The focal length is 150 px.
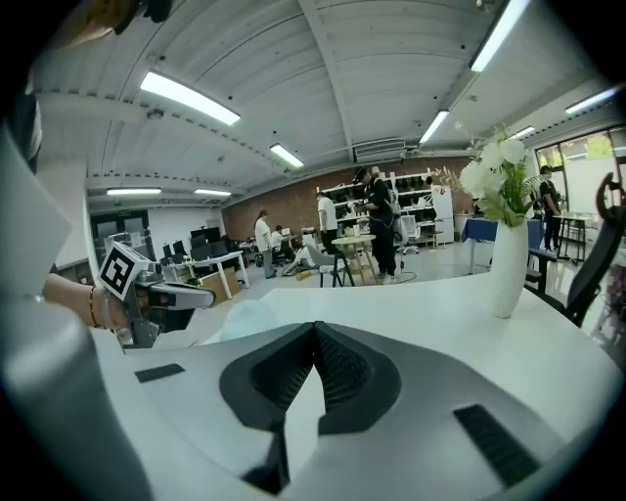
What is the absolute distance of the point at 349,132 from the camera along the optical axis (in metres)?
2.46

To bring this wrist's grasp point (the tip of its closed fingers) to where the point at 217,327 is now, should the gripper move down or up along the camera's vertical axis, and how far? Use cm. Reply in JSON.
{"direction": "down", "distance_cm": 94.6}

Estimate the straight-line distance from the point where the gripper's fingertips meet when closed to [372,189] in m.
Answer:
2.02

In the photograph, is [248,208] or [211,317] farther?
[248,208]

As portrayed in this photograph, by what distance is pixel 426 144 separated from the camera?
2902 mm

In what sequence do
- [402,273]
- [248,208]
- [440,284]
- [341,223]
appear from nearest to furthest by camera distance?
[440,284] < [402,273] < [341,223] < [248,208]

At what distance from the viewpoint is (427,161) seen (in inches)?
124.65

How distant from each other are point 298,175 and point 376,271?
3.74 metres

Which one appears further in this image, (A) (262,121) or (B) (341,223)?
(B) (341,223)

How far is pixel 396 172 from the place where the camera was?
3514 mm

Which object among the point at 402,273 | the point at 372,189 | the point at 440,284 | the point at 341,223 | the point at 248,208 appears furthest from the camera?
the point at 248,208

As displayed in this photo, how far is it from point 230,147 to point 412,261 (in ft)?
13.59

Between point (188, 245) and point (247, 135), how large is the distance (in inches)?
169.97

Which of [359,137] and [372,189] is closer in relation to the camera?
[372,189]

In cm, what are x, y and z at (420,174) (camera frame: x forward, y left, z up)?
(299.3, -264.2, 189.3)

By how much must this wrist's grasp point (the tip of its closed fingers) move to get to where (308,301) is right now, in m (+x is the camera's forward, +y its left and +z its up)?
(0.329, 0.009, -0.102)

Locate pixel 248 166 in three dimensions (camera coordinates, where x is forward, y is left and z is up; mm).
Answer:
(3468, 1735, 2238)

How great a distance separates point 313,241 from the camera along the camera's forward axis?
4.35m

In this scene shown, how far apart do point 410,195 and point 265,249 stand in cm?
375.7

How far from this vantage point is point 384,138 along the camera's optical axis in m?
2.92

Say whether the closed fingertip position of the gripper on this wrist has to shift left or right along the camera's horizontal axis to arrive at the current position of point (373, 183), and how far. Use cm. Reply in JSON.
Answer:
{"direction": "right", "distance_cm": 78.3}

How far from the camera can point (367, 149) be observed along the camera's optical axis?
3.20 m

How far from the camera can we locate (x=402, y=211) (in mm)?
3351

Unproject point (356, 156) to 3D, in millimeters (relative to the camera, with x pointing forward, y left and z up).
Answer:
(3383, -1100, 2448)

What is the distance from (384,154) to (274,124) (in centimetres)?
283.9

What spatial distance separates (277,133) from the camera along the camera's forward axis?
2381 millimetres

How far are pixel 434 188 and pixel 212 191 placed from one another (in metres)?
6.02
